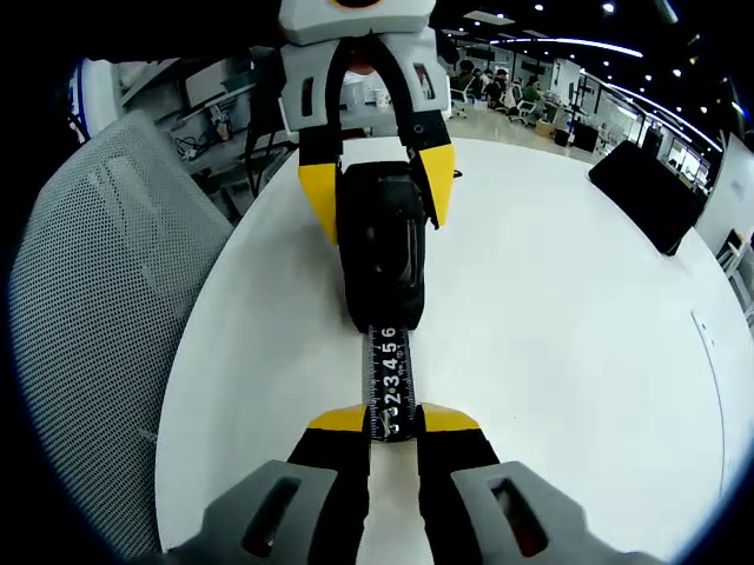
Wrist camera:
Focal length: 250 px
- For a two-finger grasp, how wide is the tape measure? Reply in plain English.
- roughly 0.024 meters
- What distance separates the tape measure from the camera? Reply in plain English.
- Roughly 0.120 meters from the viewpoint.
